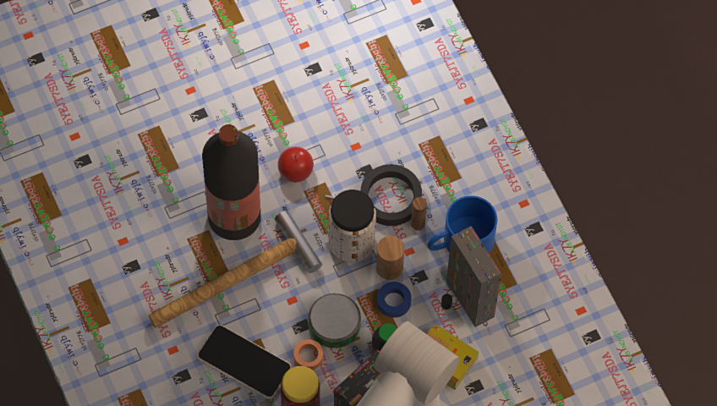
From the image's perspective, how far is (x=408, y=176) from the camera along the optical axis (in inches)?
170.10

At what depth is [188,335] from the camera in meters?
4.223

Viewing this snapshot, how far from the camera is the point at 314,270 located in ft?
14.001

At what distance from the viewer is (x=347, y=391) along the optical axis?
4.001 meters

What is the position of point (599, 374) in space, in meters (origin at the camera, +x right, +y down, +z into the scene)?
(0.388, 0.276, 4.204)

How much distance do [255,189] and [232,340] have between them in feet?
0.824

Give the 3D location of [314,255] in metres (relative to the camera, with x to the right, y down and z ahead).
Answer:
(-0.071, 0.085, 4.260)

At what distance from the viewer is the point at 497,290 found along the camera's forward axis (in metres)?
4.137

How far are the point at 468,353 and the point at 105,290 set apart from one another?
0.603 meters

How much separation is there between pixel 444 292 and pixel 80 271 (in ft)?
1.956

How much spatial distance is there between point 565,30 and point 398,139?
3.960ft

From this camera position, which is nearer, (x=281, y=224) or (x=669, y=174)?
(x=281, y=224)

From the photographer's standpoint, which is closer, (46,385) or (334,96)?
(334,96)

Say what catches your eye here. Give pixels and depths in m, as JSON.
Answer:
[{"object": "can", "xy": [334, 320], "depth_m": 4.199}, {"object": "cylinder", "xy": [418, 213], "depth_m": 4.244}]

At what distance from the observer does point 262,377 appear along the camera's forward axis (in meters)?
4.185

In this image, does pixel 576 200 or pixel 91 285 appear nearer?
pixel 91 285

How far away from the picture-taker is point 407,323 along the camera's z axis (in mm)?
3777

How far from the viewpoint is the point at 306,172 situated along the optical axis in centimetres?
430.3
